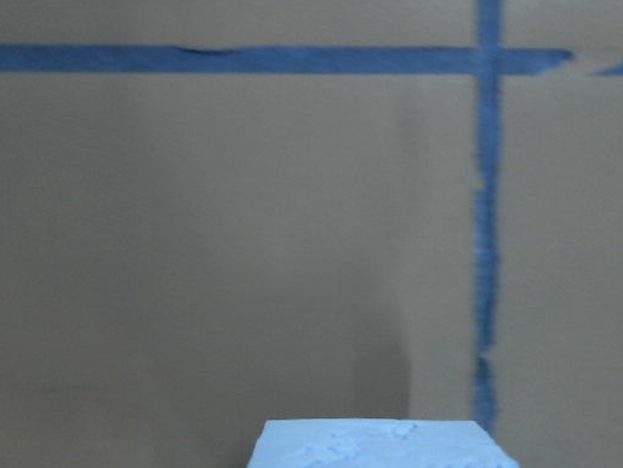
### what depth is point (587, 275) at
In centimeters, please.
20.2

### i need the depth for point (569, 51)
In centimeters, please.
20.7

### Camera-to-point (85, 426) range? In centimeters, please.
19.7

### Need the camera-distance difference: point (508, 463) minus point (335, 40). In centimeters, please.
-7.2

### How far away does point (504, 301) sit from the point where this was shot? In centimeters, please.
20.1

